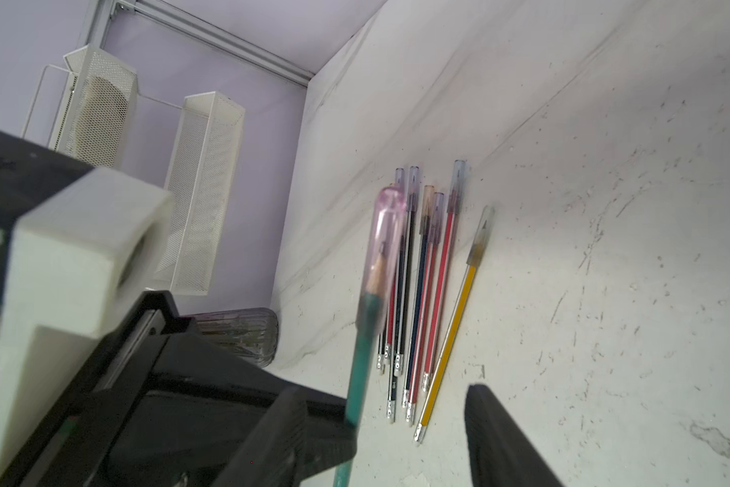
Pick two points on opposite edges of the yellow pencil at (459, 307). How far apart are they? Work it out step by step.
Real span ≈ 19.6 cm
Edges: (418, 442), (491, 206)
Span in the image = sqrt((491 - 418)^2 + (442 - 206)^2) = 247 px
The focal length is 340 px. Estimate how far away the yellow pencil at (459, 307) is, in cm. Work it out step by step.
Depth = focal length * real span / span in the image = 340 * 19.6 / 247 = 27.0 cm
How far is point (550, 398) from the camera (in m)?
0.209
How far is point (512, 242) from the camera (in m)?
0.254
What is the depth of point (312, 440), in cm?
12.6
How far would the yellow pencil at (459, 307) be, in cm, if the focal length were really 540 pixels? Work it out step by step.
Depth = focal length * real span / span in the image = 540 * 19.6 / 247 = 42.9 cm
